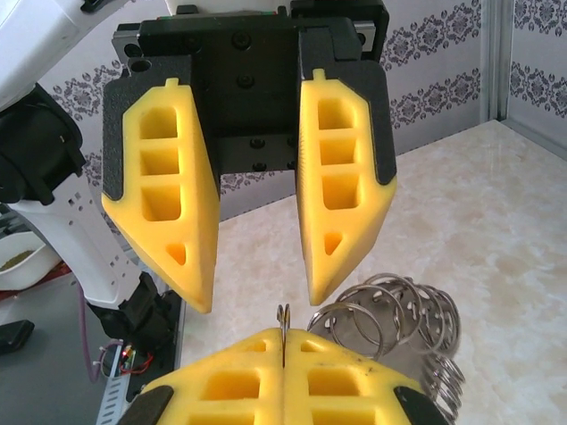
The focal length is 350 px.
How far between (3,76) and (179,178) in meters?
0.242

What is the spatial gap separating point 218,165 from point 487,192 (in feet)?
1.895

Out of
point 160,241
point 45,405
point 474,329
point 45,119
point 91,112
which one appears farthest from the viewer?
point 91,112

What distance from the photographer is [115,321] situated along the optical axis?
0.491 meters

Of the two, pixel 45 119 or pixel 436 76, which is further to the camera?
pixel 436 76

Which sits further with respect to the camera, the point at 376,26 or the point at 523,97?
the point at 523,97

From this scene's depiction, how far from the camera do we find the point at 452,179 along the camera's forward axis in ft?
2.128

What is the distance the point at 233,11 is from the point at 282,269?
0.511 meters

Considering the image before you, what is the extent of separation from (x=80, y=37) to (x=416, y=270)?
0.488 metres

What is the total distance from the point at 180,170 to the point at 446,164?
0.688 metres

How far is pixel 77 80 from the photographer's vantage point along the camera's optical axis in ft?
2.074

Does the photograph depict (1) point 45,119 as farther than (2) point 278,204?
No

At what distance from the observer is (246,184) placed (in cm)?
80.6

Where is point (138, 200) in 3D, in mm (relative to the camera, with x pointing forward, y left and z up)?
(97, 40, 3)

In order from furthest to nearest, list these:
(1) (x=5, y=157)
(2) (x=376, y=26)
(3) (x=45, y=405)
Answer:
(3) (x=45, y=405), (1) (x=5, y=157), (2) (x=376, y=26)

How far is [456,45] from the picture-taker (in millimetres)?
696

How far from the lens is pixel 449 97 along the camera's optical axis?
760mm

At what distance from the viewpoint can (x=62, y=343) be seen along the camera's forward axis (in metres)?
0.660

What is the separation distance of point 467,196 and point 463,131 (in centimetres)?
21.7

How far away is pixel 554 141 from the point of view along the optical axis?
64.8 centimetres

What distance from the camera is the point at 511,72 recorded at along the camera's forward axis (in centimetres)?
70.6

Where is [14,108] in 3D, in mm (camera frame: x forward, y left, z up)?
(322, 249, 96)

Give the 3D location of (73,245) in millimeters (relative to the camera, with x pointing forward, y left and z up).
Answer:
(404, 244, -38)
